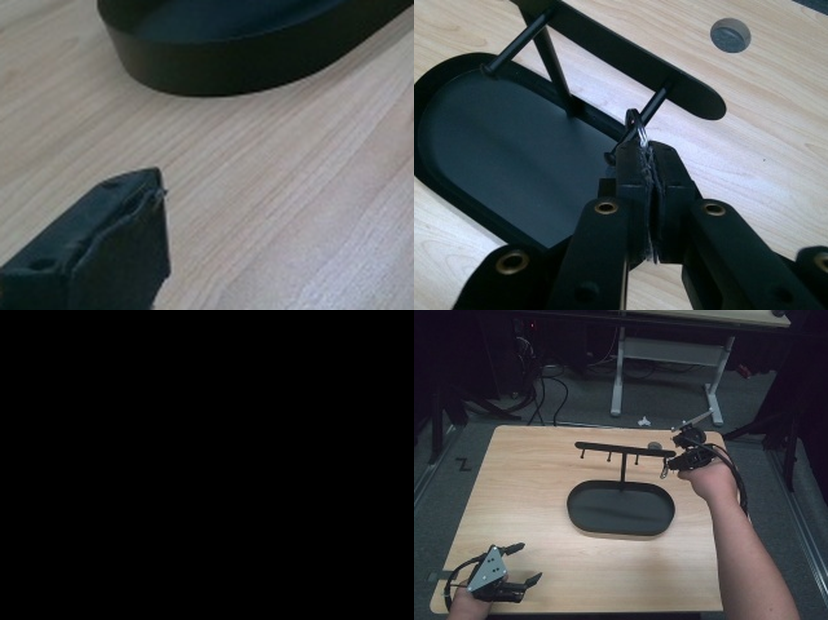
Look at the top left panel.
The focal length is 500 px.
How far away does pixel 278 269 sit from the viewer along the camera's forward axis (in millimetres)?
169

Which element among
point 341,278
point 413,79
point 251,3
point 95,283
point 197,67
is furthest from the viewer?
point 251,3

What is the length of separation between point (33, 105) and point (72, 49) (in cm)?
5.5

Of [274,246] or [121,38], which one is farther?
[121,38]

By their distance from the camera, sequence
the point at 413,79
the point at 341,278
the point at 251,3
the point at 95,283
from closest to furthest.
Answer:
the point at 95,283 → the point at 341,278 → the point at 413,79 → the point at 251,3

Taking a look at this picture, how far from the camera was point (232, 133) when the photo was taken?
22.9 centimetres

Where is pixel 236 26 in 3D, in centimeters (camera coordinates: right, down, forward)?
(1.9, -7.6, 30.4)

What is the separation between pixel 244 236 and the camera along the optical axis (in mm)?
183

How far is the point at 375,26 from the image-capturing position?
25.9cm

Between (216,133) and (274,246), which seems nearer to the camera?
(274,246)

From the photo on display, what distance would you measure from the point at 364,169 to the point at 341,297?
0.188 feet

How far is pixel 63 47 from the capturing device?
333 millimetres

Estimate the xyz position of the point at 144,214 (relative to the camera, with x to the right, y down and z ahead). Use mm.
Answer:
(-10, 10, 89)

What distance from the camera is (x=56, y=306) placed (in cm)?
6.9

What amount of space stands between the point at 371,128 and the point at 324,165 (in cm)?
2.9

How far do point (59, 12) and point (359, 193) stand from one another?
0.892 feet

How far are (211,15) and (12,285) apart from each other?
27.1cm

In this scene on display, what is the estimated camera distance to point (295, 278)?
0.538 feet

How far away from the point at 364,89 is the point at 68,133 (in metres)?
0.144

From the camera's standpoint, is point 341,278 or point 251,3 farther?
point 251,3

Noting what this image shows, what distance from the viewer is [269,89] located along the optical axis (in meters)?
0.246

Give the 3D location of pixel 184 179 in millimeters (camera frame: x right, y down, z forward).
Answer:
(-8, 10, 215)

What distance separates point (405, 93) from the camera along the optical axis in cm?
21.8
